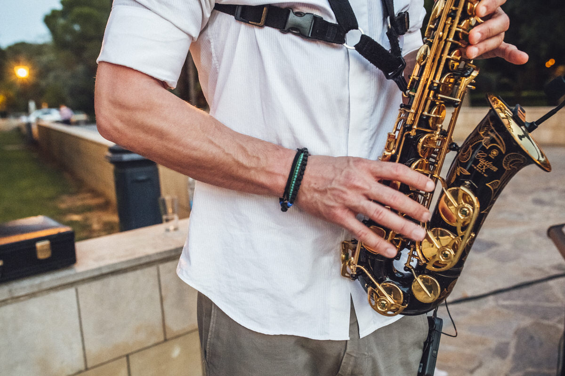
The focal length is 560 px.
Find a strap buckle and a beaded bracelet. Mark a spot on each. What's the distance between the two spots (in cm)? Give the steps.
Strap buckle: at (300, 23), depth: about 68.6 cm
Beaded bracelet: at (294, 179), depth: about 68.8 cm
Gap across the image: about 19.3 cm
Depth gap = 68.8 - 68.6 = 0.2 cm
Total distance = sqrt(gap across the image^2 + depth gap^2) = sqrt(19.3^2 + 0.2^2) = 19.3 cm
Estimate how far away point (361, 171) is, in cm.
67.6
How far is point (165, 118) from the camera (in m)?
0.660
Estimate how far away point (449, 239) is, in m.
0.783
